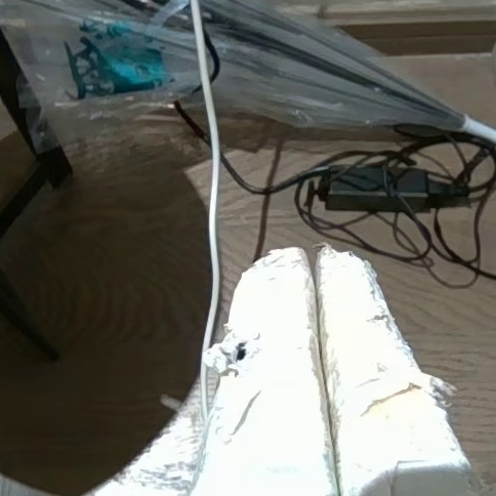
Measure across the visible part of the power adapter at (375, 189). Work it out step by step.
Physical span: about 16.0 cm
Endpoints: (319, 189), (463, 189)
Span in pixels = 463 - 319 = 144 px
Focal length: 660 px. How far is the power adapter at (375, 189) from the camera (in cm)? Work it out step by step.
Distance from the camera = focal length * physical span / span in pixels = 660 * 16.0 / 144 = 73.3 cm
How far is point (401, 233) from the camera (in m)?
0.724
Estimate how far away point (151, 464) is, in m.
0.656
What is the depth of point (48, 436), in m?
0.673
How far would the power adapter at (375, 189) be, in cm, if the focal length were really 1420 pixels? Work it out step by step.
Distance from the camera = focal length * physical span / span in pixels = 1420 * 16.0 / 144 = 157.8 cm
